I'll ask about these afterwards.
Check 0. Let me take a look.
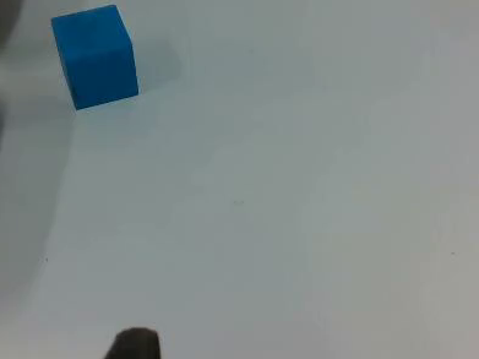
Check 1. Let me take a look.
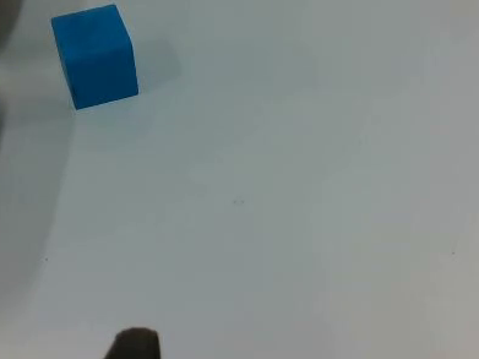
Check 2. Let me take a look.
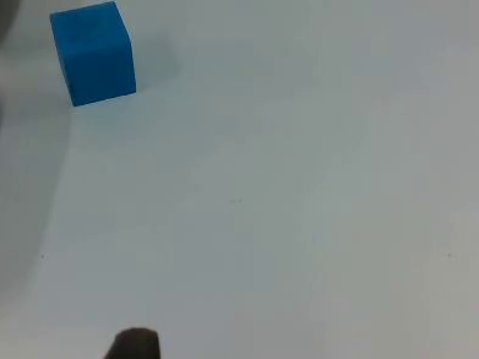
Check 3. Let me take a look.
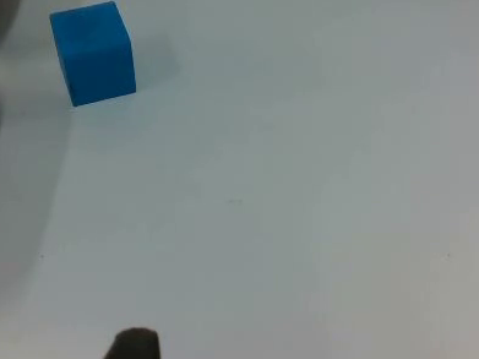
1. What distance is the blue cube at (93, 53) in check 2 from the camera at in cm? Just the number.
51.4
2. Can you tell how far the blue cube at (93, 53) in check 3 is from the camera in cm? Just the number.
51.4
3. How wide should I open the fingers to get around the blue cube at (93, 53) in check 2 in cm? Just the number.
5.1
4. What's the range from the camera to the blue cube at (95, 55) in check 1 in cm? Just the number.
51.5
